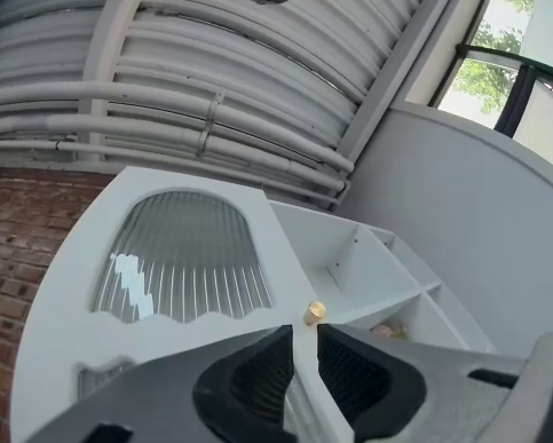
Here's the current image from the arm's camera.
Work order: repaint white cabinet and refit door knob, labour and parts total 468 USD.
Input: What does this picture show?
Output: A gripper is in front of a white cabinet with an open door that has a clear ribbed panel, with a brick wall, white pipes and a window behind it.
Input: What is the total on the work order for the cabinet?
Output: The total is 468 USD.
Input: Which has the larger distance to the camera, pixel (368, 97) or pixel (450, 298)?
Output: pixel (368, 97)
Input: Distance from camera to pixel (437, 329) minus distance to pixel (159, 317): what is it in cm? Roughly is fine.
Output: 16 centimeters
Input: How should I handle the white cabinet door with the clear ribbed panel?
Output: Pull it gently by its knob and avoid pressing on the clear panel.
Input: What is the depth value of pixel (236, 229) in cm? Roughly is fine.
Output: 27 centimeters
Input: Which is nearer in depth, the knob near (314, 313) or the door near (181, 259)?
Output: the knob
